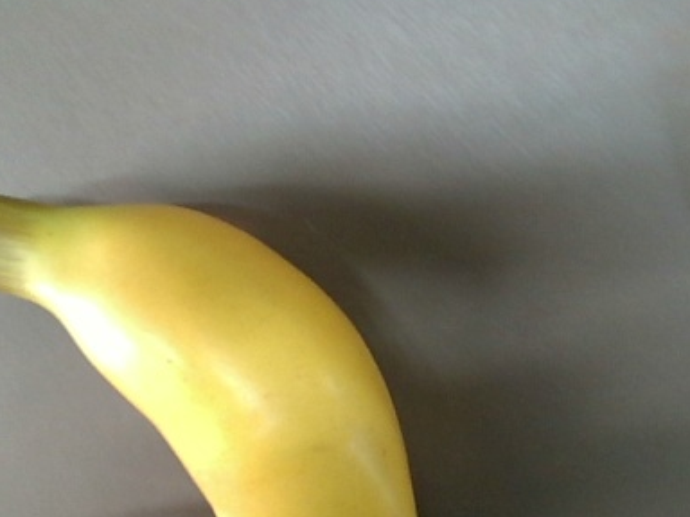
1. How far does the surface at x=455, y=24 lie from the point of view of this shot? Say it as you would aloud.
fourteen centimetres
2. What's the camera-distance offset of the surface at x=588, y=446 beyond the banana @ x=268, y=433? Say it as you would aloud.
three centimetres
3. What's the range from the camera to the surface at x=31, y=313? Say it as you would aloud.
sixteen centimetres
4. Estimate depth: the surface at x=619, y=54. Say it as you would aloud.
thirteen centimetres
5. What's the length of the vector from the surface at x=31, y=313 to the banana @ x=268, y=433? Say it as you would aloud.
seven centimetres
6. If I'm looking through this camera, how far away is the surface at x=336, y=336? Say it as you would aloud.
twelve centimetres
7. Measure how far the surface at x=687, y=121 and the surface at x=588, y=446 are from each other. Say it as you would aloud.
seven centimetres
8. How far does the camera sit from the surface at x=680, y=295? Say it as you would aloud.
fourteen centimetres
